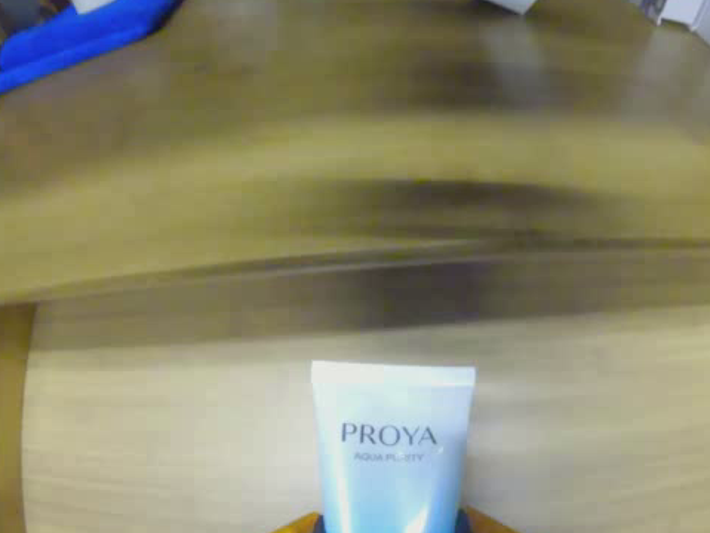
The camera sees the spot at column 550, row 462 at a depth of 20.2 centimeters.
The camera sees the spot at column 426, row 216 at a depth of 15.9 centimeters.
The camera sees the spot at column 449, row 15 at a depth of 23.2 centimeters.
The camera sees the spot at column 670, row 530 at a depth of 17.1 centimeters.
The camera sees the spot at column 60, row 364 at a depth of 25.8 centimeters.
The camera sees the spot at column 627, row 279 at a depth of 25.0 centimeters.
